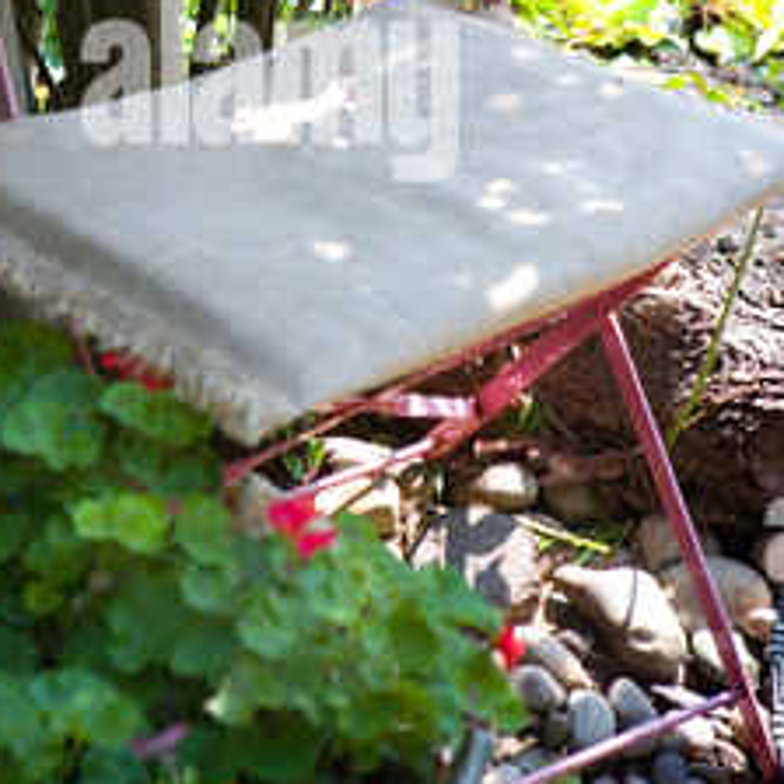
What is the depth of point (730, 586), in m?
2.17
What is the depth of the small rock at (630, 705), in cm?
202.8
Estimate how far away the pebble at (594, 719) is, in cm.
198.9
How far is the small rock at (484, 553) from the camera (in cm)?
221.7
